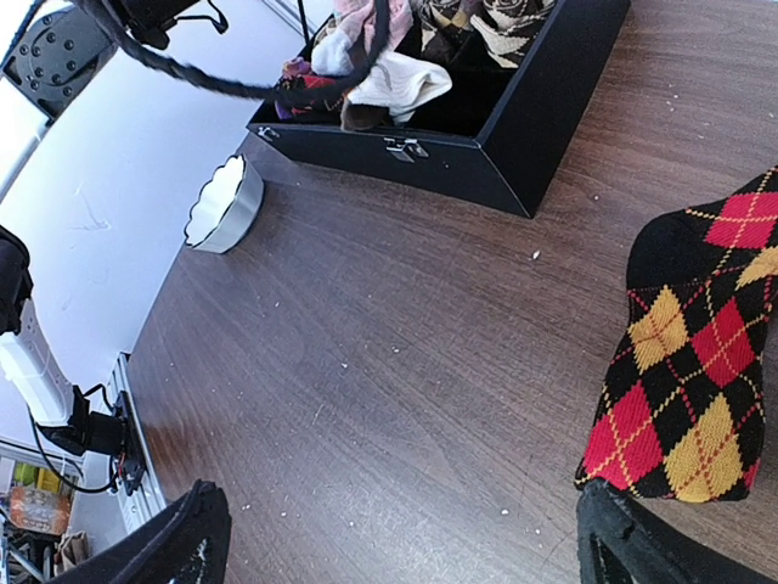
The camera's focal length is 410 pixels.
Relative to the camera, the box near (488, 142) sits at a depth of 8.0 inches.
The along-axis distance from the fingertips to the sock near (678, 420) works out to 1.5 inches.
For a straight-on approach to the box near (488, 142), shift the end effector 1.8 inches right and 3.0 inches up.
The forward offset of the fabric near (401, 82) from the gripper's fingertips along the approach axis is 9.3 inches.
In the camera picture, the vertical way to aim at the fabric near (401, 82) is up.
The sideways correction needed to align the end effector with the sock near (678, 420) is 4.4 inches right.
